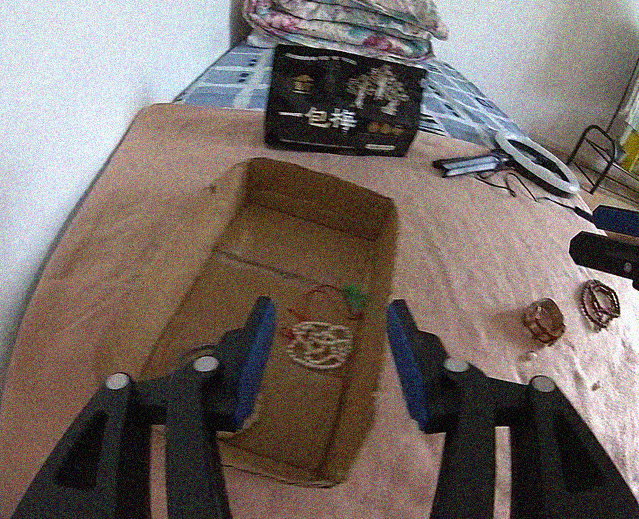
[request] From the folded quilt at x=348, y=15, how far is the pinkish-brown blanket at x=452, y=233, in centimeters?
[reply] 89.9
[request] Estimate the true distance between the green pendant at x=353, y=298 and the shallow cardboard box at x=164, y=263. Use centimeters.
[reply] 16.5
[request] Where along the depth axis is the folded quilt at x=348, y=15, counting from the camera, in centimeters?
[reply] 79.0
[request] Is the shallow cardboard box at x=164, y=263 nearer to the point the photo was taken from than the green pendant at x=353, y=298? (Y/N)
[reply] Y.
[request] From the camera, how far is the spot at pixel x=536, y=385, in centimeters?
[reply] 6.3
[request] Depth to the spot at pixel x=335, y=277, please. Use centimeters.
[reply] 29.1
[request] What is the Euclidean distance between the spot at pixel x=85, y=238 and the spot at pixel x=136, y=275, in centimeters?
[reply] 9.3
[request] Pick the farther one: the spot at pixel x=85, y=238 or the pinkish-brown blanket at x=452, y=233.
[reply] pinkish-brown blanket at x=452, y=233
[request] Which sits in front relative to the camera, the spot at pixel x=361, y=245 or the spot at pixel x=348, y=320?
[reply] spot at pixel x=348, y=320
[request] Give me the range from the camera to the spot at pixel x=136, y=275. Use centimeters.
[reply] 25.5
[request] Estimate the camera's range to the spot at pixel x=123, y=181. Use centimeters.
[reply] 33.1
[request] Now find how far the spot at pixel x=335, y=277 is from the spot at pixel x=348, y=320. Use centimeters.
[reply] 4.7
